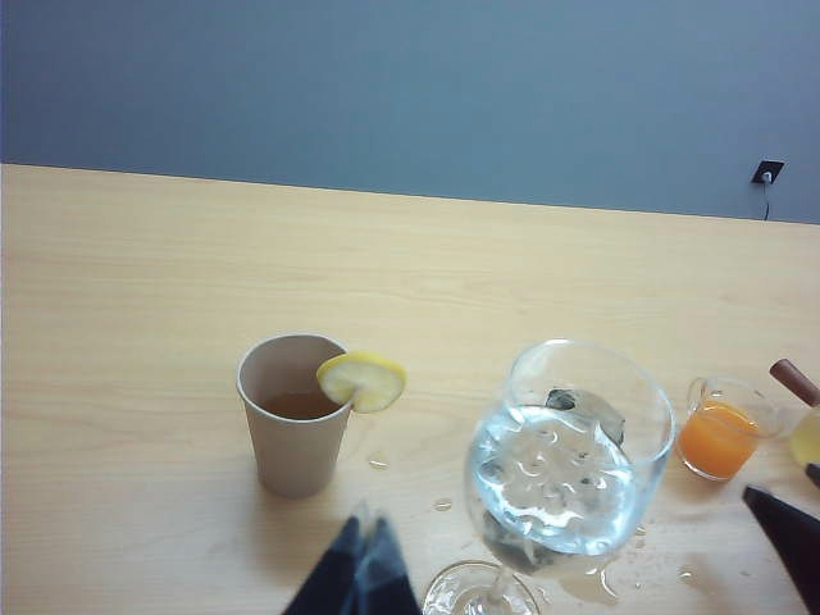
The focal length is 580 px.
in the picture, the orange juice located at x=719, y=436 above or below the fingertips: above
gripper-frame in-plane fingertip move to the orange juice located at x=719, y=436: right 9.1 inches; down 8.6 inches
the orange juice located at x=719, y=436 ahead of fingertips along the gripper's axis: 10.9 inches
